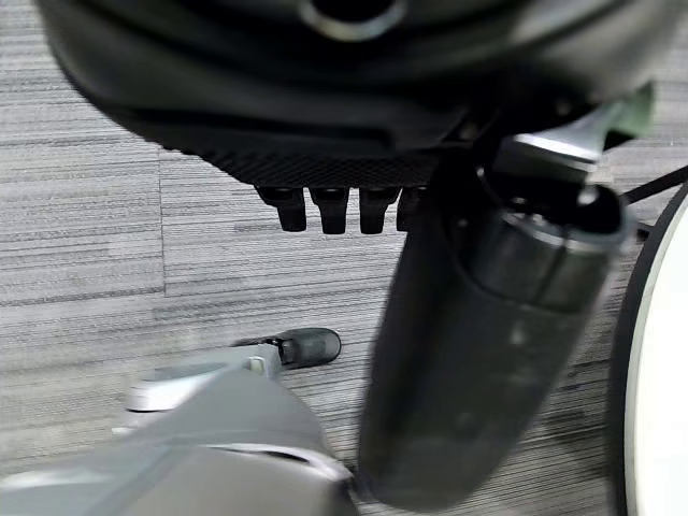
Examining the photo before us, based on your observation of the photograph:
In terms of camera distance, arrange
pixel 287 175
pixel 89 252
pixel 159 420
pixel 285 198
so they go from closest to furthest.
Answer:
1. pixel 287 175
2. pixel 285 198
3. pixel 159 420
4. pixel 89 252

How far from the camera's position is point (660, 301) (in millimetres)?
278

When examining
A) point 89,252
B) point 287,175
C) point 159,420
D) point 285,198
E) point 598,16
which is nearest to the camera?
point 598,16

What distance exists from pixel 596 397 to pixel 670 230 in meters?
0.48

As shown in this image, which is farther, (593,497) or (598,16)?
(593,497)

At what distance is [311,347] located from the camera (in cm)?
55.1

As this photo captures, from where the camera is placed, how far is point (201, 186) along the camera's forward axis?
23.81 inches

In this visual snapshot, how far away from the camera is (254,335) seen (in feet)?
1.89

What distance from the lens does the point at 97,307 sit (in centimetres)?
54.9

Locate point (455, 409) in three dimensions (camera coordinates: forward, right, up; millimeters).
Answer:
(65, 19, -28)

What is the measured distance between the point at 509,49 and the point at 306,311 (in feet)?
1.89

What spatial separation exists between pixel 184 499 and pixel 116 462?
0.108ft

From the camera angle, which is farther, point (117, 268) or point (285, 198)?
point (117, 268)

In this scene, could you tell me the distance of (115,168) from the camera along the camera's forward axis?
1.931 ft

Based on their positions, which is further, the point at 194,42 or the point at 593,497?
the point at 593,497

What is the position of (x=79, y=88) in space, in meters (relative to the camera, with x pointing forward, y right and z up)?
(0.055, -0.048, 0.031)

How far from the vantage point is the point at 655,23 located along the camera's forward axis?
0.04 meters

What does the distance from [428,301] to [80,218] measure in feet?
2.36

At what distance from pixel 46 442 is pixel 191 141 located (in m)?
0.71

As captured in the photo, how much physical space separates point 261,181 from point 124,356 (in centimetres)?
61.0

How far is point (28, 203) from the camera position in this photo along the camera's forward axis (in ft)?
1.83

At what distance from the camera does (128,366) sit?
0.54 metres

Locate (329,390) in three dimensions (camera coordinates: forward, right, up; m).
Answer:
(0.577, -0.055, -0.214)
